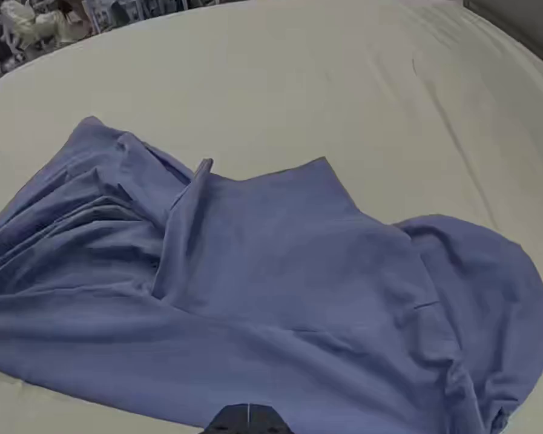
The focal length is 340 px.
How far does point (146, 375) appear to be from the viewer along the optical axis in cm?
22.7

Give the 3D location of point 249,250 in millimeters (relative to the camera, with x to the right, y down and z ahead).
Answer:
(-19, 30, 301)

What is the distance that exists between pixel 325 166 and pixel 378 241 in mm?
121

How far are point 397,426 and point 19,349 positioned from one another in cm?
32.7

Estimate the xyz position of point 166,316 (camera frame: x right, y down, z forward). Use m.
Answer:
(-0.083, 0.078, 0.255)

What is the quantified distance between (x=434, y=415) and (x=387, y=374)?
0.046 metres

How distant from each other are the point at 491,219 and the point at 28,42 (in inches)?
172.33

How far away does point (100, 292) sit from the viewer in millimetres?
276

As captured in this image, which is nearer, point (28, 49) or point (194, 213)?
point (194, 213)

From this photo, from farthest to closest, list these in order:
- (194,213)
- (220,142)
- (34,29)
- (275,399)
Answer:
1. (34,29)
2. (220,142)
3. (194,213)
4. (275,399)

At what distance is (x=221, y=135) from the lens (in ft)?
1.463

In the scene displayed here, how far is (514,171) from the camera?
0.349 metres

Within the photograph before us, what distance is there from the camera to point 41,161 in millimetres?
496

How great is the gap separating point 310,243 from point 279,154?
5.59 inches

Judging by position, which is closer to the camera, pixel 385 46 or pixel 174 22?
pixel 385 46

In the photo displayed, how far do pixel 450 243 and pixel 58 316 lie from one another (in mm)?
356

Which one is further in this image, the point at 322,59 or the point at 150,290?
the point at 322,59

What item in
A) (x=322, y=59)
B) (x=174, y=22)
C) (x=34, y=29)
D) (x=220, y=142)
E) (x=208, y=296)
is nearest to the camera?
(x=208, y=296)

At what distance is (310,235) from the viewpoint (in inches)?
11.92

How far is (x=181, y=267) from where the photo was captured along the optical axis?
0.286 m

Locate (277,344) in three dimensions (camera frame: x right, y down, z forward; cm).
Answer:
(0.5, 9.0, 23.2)

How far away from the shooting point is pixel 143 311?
26.0 centimetres

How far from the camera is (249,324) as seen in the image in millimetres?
245
